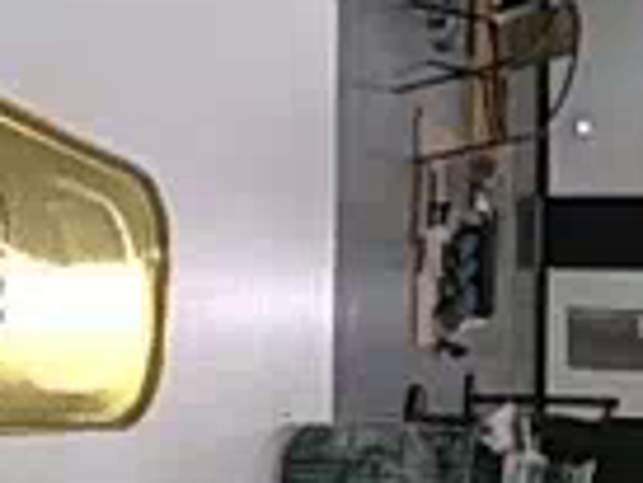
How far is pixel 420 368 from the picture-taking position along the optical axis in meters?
4.864

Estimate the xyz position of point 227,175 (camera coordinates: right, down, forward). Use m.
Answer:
(-0.036, -0.025, 0.403)

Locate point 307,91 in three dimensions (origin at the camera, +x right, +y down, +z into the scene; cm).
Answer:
(-0.6, -7.2, 50.0)

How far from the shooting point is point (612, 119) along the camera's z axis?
8.193 metres

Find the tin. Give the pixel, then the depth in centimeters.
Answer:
(7, 274), 17.3 centimeters

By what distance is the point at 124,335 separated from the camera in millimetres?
209

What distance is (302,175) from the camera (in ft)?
1.618

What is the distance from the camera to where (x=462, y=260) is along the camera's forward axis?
5.481 meters

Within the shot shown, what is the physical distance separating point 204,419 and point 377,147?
3799mm

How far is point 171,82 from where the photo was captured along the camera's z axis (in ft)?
1.164

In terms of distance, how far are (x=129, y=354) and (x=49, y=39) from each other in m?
0.110

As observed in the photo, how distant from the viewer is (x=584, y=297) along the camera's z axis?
839.2 centimetres

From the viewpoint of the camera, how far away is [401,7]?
4487mm
